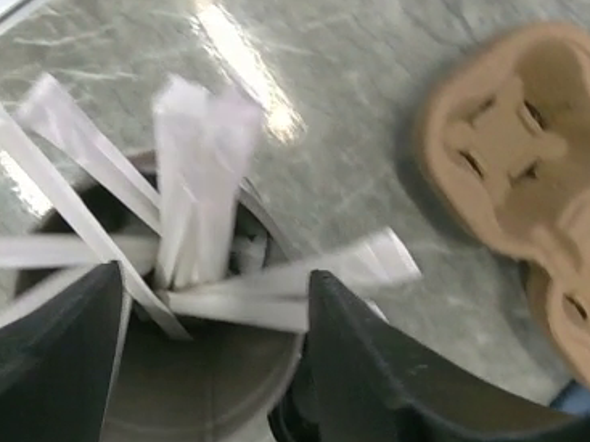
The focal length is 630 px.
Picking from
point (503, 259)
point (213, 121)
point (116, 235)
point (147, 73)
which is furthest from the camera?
point (503, 259)

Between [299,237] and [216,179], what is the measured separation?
0.693 feet

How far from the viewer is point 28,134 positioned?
0.543 feet

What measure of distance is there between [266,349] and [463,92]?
0.164 m

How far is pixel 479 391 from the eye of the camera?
82 mm

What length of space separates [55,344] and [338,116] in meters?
0.294

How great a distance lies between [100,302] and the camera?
126mm

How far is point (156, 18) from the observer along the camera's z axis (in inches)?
13.78

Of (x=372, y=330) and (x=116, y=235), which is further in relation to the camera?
(x=116, y=235)

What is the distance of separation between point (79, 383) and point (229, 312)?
135 millimetres

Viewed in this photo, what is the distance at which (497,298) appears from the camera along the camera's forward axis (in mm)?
403

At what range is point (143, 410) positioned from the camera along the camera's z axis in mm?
245

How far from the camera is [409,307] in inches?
15.59

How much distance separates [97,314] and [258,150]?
25.3 cm

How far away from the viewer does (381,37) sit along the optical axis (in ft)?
1.209

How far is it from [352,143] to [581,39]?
129 millimetres

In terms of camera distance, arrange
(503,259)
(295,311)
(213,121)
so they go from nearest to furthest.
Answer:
(213,121)
(295,311)
(503,259)

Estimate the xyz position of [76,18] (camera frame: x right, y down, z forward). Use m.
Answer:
(-0.124, -0.115, 0.344)

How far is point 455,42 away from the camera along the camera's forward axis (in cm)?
37.5

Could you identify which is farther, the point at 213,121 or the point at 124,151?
the point at 124,151

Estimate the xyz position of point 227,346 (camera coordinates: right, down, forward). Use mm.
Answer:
(-33, 60, 299)

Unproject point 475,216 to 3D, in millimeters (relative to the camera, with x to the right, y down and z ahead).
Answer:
(90, -3, 327)
